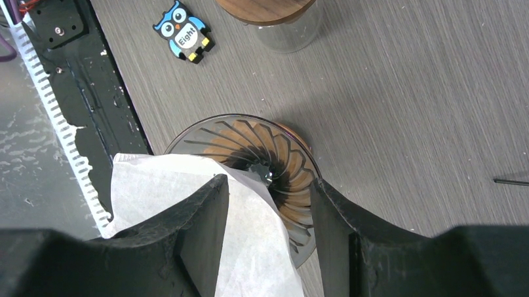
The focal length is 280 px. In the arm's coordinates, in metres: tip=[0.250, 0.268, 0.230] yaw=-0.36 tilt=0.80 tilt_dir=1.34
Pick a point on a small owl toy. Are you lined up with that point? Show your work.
Small owl toy: pixel (180, 27)
Where the gripper would land if lowered vertically: (276, 173)
Gap right in the picture ≈ -0.140 m
Gap up in the picture ≈ 0.154 m
Picture right, in the arm's axes = (cos(yaw), sin(yaw)) = (cos(-0.36), sin(-0.36)) = (0.936, -0.352)
Picture up, in the arm's axes = (-sin(yaw), cos(yaw)) = (0.352, 0.936)
Move = gap right · picture right + gap up · picture up = -0.140 · (0.936, -0.352) + 0.154 · (0.352, 0.936) = (-0.077, 0.193) m
New position = tip + move = (0.250, 0.268) + (-0.077, 0.193) = (0.173, 0.461) m
Length of the move = √((-0.077)² + 0.193²) = 0.208 m
Lined up (within 0.02 m)? 0.208 ≥ 0.02, so no
